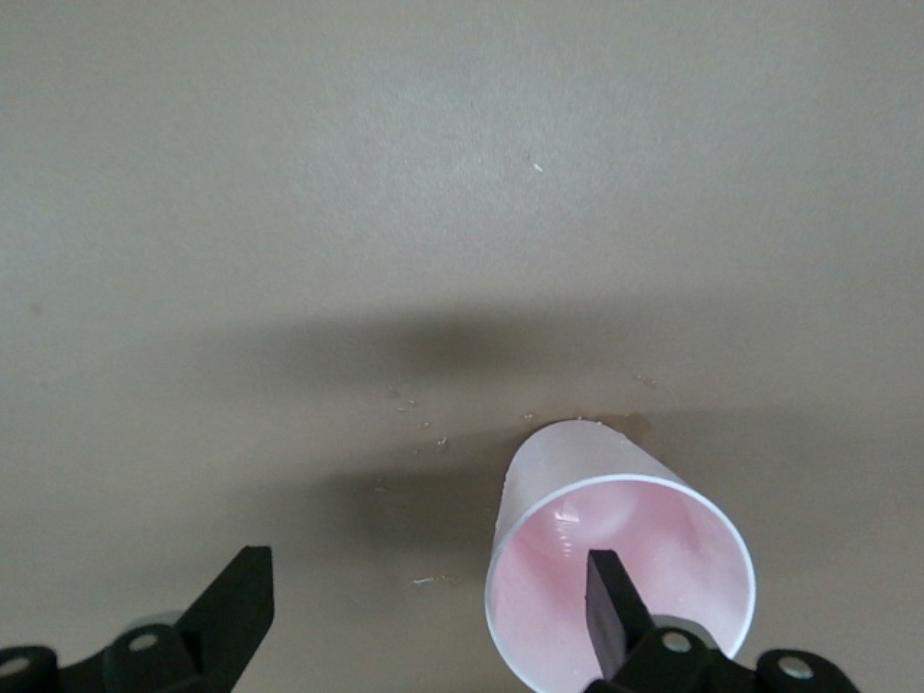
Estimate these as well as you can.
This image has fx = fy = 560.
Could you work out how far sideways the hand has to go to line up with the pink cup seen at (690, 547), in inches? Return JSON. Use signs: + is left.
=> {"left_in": -3.5}
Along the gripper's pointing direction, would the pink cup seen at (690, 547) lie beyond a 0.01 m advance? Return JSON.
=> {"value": true}
